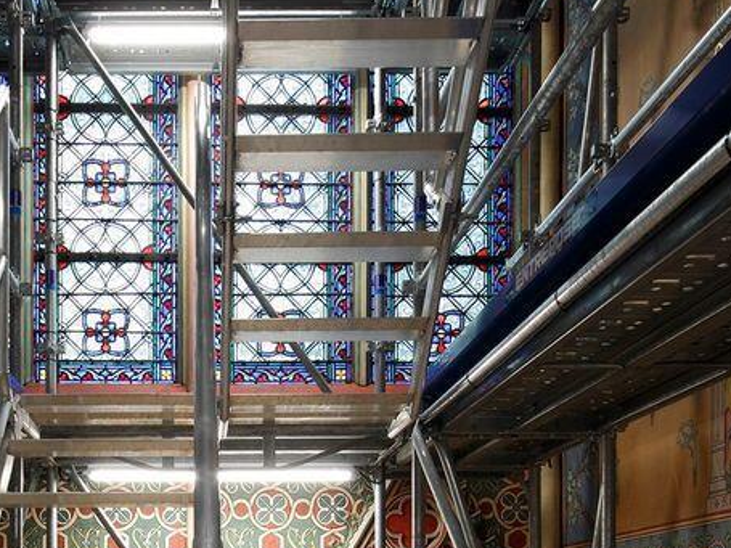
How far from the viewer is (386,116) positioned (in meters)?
7.95

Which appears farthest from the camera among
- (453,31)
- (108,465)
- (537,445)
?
(108,465)

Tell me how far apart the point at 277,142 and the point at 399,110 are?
4.43 metres

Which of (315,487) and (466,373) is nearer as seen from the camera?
(466,373)

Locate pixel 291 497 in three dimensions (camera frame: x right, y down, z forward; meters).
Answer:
(-0.45, 1.34, 7.83)

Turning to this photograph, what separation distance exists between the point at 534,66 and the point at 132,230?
2571mm

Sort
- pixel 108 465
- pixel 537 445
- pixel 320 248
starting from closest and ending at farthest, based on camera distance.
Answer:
pixel 320 248 → pixel 537 445 → pixel 108 465

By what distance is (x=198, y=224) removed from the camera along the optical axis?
170 inches

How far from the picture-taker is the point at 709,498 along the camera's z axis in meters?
4.97

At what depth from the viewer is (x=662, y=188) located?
2.77 meters

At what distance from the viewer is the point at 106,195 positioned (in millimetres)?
8012

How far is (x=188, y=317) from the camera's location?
7780 millimetres

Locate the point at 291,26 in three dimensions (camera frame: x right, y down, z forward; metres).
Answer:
(-0.19, -0.63, 3.34)

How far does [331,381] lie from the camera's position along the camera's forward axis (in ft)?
25.9

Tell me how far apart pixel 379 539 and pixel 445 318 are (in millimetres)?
2123

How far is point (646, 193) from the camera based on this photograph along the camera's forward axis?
9.30 feet

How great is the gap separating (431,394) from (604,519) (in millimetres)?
972

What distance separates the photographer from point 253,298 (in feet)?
26.3

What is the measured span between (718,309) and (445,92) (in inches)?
56.3

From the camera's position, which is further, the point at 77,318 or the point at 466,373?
the point at 77,318

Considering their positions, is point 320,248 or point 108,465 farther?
point 108,465

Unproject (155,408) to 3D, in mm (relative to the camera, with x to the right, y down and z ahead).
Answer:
(-913, 586, 5613)

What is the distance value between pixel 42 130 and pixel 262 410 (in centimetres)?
307
